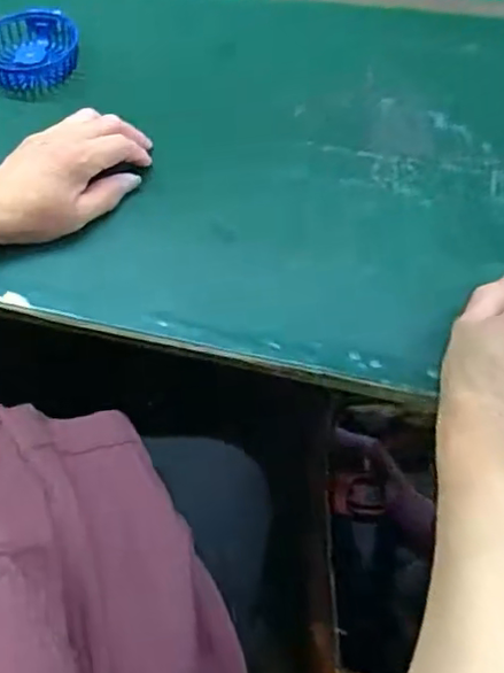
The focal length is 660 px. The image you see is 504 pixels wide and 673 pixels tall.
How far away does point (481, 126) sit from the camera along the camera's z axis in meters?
0.547

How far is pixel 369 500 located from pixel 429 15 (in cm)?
57.9

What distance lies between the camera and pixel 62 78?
0.544 m

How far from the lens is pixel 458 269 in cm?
46.2

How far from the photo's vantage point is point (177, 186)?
19.19 inches

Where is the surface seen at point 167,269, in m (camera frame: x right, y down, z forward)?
(-0.059, -0.047, 0.446)

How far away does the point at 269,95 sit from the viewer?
540mm

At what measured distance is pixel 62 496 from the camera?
0.350 m

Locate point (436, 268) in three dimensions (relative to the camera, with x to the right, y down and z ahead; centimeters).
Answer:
(11.8, -5.0, 46.2)

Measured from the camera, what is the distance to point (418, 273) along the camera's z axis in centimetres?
45.7

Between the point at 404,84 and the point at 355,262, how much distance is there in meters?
0.199

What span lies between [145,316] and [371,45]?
0.345 m

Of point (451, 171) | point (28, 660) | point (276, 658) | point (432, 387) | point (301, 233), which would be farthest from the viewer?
point (276, 658)

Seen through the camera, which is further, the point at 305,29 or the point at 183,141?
the point at 305,29

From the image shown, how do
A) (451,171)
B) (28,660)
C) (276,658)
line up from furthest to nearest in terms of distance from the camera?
(276,658) > (451,171) > (28,660)

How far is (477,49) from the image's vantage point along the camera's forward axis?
60.1 cm

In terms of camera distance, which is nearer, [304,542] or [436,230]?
[436,230]

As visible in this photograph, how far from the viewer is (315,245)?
467mm

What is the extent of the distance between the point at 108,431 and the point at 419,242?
24.4 centimetres

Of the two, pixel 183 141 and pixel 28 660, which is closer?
pixel 28 660

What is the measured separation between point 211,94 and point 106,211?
0.158m

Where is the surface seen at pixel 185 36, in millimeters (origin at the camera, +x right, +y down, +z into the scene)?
(-60, -281, 577)

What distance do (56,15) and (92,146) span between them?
21.7 centimetres
